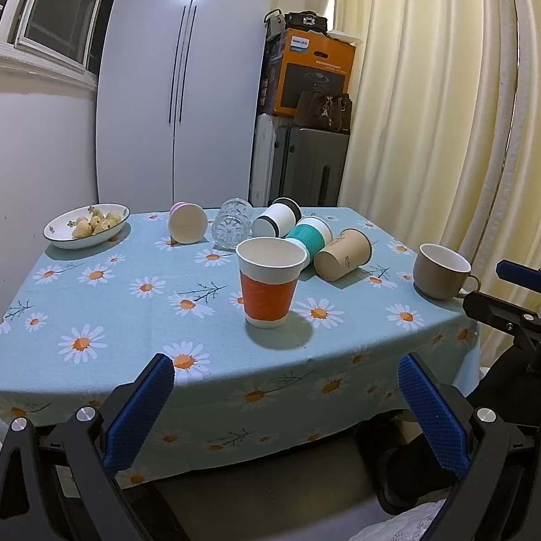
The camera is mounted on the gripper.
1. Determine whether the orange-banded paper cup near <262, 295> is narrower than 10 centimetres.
Yes.
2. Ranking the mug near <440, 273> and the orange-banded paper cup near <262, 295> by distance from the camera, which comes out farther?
The mug.
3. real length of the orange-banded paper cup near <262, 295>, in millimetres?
105 millimetres.
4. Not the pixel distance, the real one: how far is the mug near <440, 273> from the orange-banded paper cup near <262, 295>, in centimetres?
28.6 centimetres.
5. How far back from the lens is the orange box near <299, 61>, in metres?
1.175 metres.
